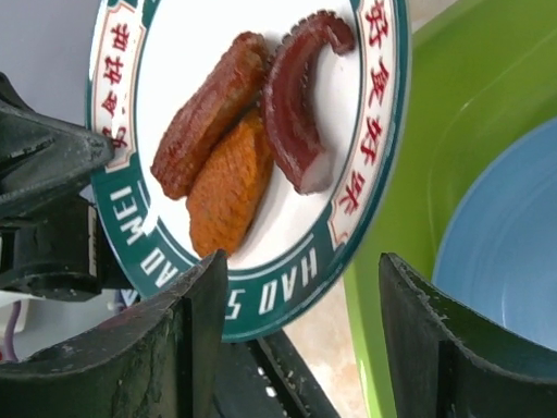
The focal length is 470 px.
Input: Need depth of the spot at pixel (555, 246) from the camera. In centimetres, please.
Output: approx. 23.3 cm
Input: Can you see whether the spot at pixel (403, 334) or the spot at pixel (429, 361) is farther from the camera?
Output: the spot at pixel (403, 334)
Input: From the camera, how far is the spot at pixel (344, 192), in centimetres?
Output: approx. 15.1 cm
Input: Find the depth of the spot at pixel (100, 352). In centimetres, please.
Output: approx. 7.7 cm
